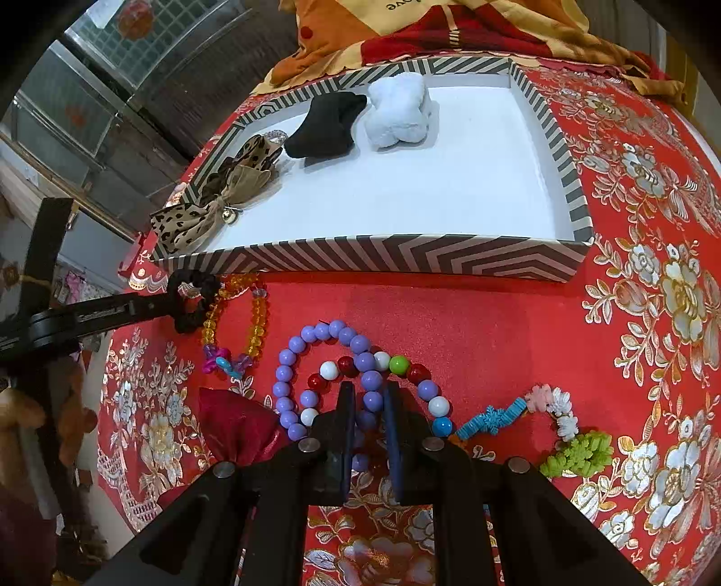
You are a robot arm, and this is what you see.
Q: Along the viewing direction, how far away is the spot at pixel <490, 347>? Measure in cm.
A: 12.1 cm
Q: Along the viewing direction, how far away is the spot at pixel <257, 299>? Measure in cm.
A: 17.4 cm
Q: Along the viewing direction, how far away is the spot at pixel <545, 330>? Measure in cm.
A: 11.3 cm
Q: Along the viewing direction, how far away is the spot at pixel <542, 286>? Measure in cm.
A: 12.0 cm
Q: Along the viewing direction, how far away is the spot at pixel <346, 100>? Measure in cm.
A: 20.4 cm
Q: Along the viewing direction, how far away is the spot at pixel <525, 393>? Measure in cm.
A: 10.8 cm
